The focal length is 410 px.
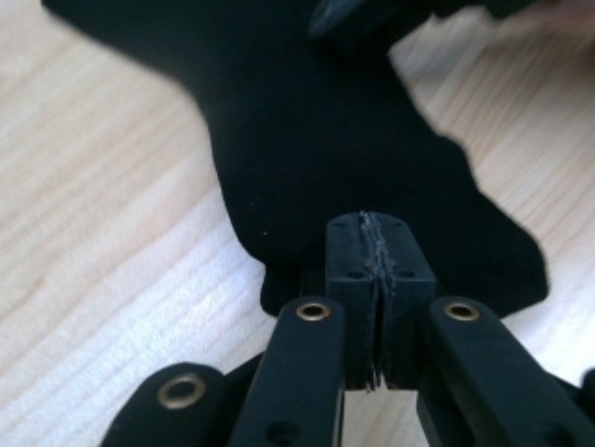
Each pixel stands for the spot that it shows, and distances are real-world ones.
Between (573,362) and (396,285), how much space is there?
0.254 ft

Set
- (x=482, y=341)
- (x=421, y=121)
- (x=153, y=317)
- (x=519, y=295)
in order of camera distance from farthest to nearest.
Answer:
(x=421, y=121), (x=153, y=317), (x=519, y=295), (x=482, y=341)

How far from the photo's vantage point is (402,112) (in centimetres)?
15.3

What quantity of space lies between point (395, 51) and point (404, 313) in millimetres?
133

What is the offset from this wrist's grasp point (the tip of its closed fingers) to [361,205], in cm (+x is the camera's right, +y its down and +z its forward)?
(0.4, -1.3, 2.0)

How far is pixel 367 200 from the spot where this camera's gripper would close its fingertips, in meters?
0.026

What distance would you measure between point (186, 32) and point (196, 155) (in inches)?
2.51

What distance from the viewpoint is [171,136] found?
0.161 meters

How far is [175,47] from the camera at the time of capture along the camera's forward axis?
0.179 m

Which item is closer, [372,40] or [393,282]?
[393,282]

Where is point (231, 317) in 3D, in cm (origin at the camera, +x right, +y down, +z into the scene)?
(-2.0, 2.9, 12.8)

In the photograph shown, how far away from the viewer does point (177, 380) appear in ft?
0.201

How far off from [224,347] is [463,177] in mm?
95

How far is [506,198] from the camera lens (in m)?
0.137

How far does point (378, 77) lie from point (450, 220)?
0.238 feet

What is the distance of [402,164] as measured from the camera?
136 millimetres

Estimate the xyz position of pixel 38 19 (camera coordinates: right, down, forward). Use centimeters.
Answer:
(-12.2, -9.6, 19.8)

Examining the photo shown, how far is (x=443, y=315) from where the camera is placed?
6.9 cm

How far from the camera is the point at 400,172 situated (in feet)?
0.442

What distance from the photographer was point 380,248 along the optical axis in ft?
0.295

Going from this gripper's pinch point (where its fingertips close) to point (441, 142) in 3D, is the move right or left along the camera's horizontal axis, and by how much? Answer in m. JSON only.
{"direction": "right", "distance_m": 0.035}

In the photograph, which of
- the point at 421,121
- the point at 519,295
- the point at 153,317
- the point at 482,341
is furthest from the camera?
the point at 421,121

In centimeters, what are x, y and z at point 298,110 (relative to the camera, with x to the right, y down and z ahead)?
(0.1, -4.3, 15.6)

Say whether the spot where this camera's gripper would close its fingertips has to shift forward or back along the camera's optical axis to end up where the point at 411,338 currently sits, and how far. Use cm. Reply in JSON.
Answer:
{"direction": "back", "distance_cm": 3.6}

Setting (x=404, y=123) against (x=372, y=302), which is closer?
(x=372, y=302)

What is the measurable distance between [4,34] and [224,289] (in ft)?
0.552

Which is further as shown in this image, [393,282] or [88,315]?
[88,315]
